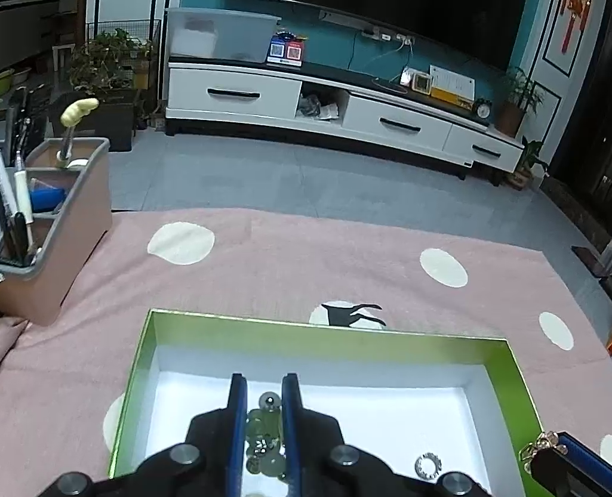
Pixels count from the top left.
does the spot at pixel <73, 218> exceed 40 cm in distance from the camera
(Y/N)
N
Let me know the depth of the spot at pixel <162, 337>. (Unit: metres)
0.225 m, roughly.
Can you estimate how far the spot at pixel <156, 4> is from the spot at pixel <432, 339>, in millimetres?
approx 1942 mm
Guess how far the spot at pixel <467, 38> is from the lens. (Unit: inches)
I'd estimate 68.1 in.
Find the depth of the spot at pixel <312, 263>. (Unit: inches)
It's about 15.7 in away.
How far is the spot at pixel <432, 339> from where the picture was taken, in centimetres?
I'd estimate 25.2 cm.
